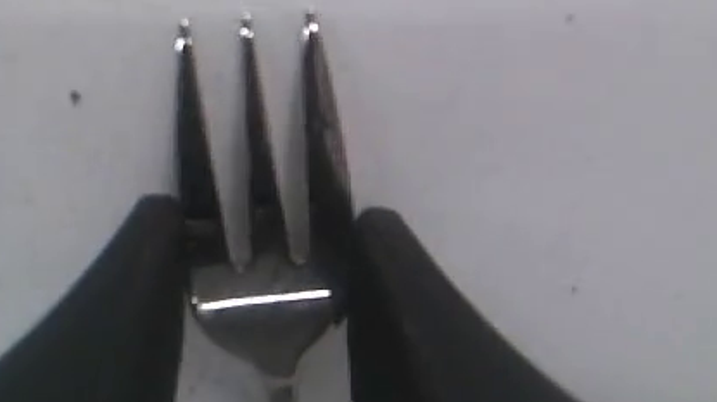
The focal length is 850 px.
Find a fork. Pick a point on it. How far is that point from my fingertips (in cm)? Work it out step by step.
Where the fingertips would meet: pixel (274, 309), depth: about 12.0 cm
Fork: pixel (265, 309), depth: about 12.1 cm
Forward = object depth - fingertip depth = 12.1 - 12.0 = 0.1 cm
Right of the fingertips: about -0.1 cm
Down from the fingertips: about 0.0 cm
Total distance = sqrt(forward^2 + right^2 + down^2) = sqrt(0.1^2 + (-0.1)^2 + 0.0^2) = 0.1 cm
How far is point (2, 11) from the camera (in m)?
0.113
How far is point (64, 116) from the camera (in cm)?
12.0
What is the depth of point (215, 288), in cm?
12.1
